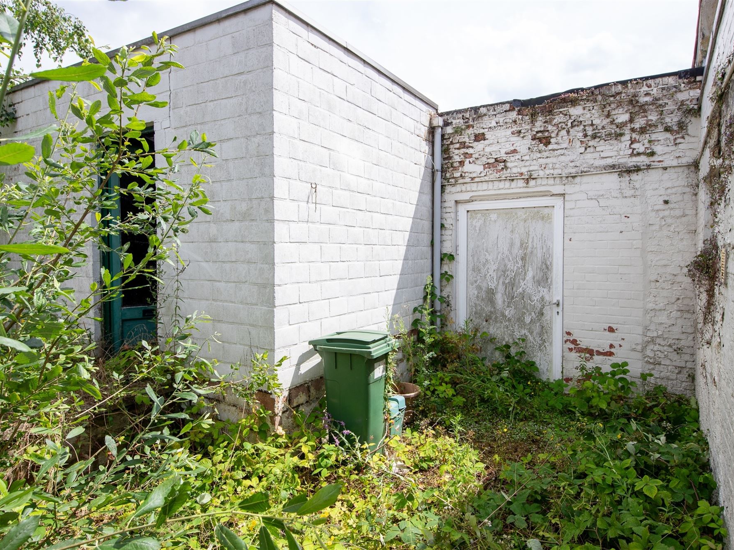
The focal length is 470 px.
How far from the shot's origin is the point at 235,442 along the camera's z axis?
11.5ft

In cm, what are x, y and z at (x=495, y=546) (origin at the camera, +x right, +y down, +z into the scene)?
(75, 158, 274)

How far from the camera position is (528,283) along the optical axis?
236 inches

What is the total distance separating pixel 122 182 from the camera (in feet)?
17.1

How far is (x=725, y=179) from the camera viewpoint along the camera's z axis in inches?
133

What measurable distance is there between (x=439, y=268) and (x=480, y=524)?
3790 millimetres

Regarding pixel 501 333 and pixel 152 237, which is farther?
pixel 501 333

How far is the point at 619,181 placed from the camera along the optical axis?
212 inches

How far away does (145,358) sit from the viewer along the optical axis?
2.33 m

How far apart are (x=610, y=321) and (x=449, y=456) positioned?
8.95 ft

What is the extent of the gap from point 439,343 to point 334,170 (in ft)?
9.00

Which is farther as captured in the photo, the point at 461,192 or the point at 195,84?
the point at 461,192

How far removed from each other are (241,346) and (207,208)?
2.10 m

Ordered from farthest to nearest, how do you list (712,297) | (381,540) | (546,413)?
(546,413) > (712,297) > (381,540)

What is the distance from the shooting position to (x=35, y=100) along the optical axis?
5.47 meters

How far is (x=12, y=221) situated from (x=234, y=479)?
8.49 feet

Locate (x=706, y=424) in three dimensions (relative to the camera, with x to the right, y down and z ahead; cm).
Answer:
(283, 125, 390)

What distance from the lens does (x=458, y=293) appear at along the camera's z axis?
253 inches

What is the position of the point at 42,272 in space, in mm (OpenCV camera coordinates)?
(-1164, -10, 1705)

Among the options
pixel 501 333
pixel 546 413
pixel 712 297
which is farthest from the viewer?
pixel 501 333

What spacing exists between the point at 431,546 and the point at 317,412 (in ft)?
5.26

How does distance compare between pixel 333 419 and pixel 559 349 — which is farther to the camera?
pixel 559 349

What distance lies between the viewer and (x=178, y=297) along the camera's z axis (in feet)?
14.0
